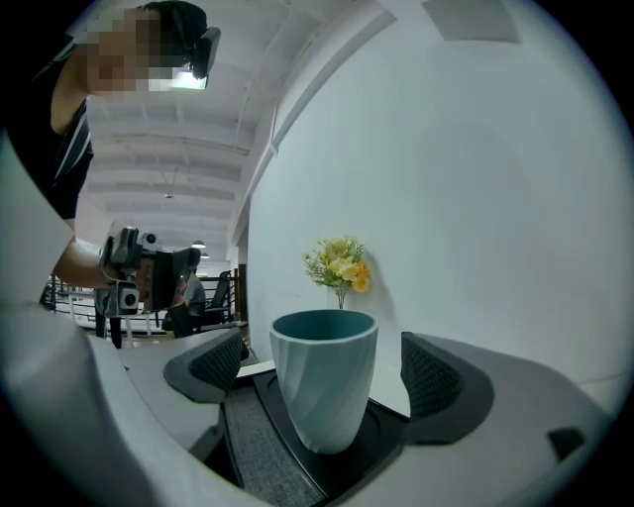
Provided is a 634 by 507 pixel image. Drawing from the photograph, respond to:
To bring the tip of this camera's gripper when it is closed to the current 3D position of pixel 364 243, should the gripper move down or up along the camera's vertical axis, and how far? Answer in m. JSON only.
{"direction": "up", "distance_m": 0.089}

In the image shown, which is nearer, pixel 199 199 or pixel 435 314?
pixel 435 314

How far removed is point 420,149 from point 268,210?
3.473 feet

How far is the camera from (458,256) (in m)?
0.21

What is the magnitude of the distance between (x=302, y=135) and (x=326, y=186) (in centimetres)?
49.7

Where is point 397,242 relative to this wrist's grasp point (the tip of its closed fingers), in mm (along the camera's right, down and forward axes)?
(184, -86, 205)

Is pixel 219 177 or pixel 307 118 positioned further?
pixel 219 177

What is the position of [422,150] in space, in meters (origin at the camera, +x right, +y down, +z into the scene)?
(0.231, -0.239, 0.251)

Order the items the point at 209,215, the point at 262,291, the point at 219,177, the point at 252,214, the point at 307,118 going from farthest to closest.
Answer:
1. the point at 209,215
2. the point at 219,177
3. the point at 252,214
4. the point at 262,291
5. the point at 307,118

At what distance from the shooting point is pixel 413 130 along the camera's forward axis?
0.852 ft

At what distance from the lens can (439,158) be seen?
0.22 metres

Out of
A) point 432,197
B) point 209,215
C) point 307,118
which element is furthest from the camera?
point 209,215

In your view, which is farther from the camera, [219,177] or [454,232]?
[219,177]

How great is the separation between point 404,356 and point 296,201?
74.8 cm

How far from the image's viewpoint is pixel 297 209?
0.71m

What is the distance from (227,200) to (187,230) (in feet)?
6.82

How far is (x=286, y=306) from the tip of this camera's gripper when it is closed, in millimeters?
709

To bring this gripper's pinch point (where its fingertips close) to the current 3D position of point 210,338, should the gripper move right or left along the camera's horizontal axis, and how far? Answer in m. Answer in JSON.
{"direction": "left", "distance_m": 0.047}

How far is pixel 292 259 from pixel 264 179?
1.07 m

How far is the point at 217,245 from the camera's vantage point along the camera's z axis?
5.05m

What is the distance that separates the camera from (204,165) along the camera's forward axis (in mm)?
2383

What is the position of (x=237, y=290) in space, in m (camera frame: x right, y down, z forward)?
(-1.684, 0.701, 2.816)

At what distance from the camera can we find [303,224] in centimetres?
65.2

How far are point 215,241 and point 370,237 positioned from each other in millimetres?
6174

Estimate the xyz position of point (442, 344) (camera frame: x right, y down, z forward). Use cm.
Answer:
(6.3, 4.5, 5.7)

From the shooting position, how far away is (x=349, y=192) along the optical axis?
43.7cm

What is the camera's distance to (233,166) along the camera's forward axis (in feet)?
8.70
